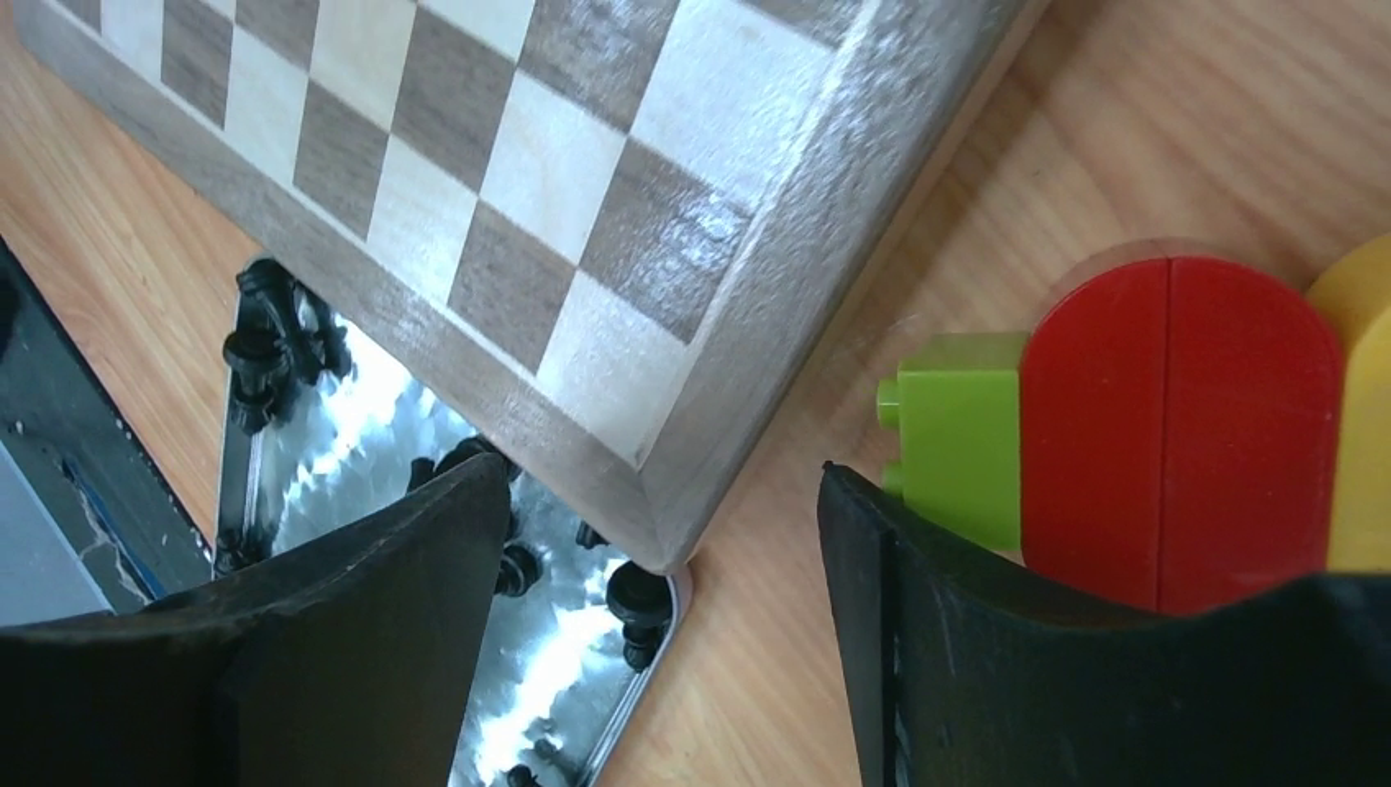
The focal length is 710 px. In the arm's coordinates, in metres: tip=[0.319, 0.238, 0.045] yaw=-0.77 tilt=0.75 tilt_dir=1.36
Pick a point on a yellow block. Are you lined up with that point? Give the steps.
Yellow block: pixel (1349, 294)
Going straight down, the gripper lands at: (671, 466)
Offset right in the picture ≈ 0.107 m
Offset up in the picture ≈ 0.043 m
Picture right, in the arm's axes = (cos(yaw), sin(yaw)) = (cos(-0.77), sin(-0.77)) = (0.718, -0.696)
Picture up, in the arm's axes = (-sin(yaw), cos(yaw)) = (0.696, 0.718)
Move = offset right × picture right + offset up × picture up = 0.107 × (0.718, -0.696) + 0.043 × (0.696, 0.718) = (0.107, -0.044) m
Target = tip + move = (0.319, 0.238) + (0.107, -0.044) = (0.426, 0.194) m
Length of the move = √(0.107² + (-0.044)²) = 0.116 m
Lined up (within 0.02 m)? 0.116 ≥ 0.02, so no
